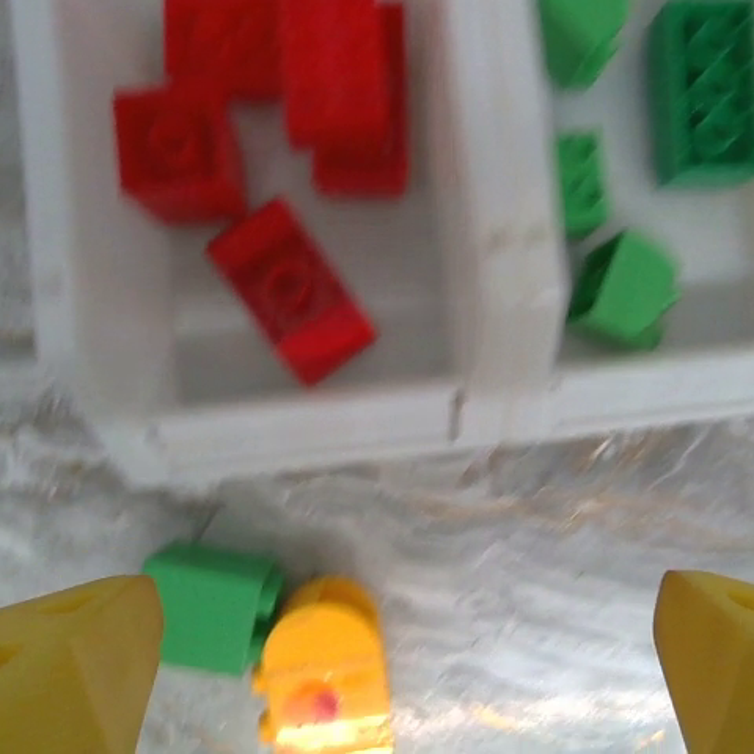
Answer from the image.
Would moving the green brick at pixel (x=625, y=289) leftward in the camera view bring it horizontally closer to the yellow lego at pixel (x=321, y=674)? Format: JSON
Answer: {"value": "yes"}
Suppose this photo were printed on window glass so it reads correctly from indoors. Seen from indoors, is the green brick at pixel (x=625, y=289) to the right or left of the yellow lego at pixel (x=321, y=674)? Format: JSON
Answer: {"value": "right"}
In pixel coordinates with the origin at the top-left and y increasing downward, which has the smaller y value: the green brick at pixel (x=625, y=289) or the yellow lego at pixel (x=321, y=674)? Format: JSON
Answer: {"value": "the green brick"}
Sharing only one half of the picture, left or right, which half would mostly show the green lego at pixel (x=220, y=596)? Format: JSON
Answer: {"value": "left"}
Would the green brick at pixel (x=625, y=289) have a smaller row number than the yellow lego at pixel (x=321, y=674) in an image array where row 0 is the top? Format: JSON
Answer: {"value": "yes"}
